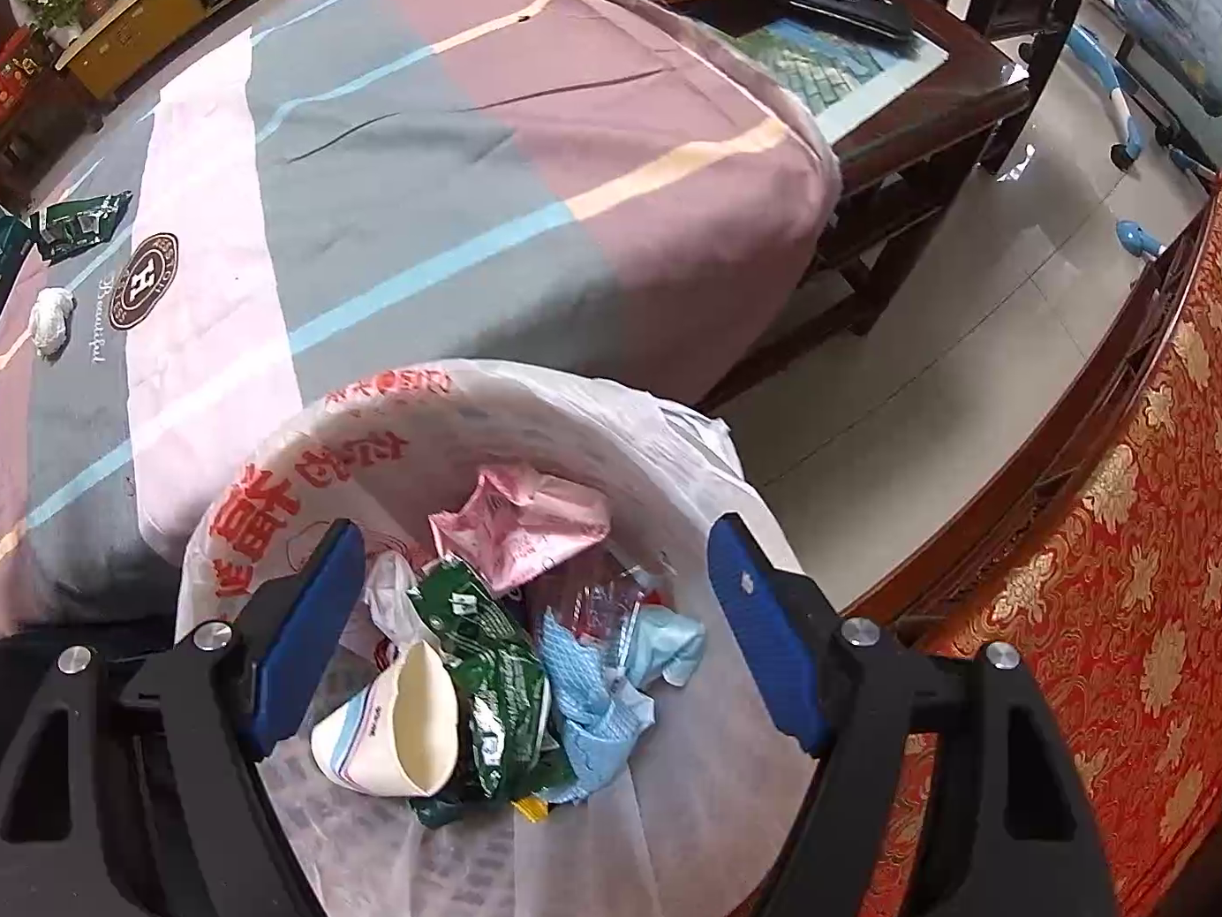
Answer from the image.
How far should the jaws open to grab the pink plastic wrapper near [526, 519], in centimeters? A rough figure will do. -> It's about 7 cm across.
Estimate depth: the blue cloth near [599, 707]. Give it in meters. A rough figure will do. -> It's about 0.23 m away.
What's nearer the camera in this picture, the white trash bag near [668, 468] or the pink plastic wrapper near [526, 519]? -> The white trash bag is nearer the lens.
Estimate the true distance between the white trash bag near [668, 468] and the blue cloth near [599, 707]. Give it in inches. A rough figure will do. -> Around 5 in, point to point.
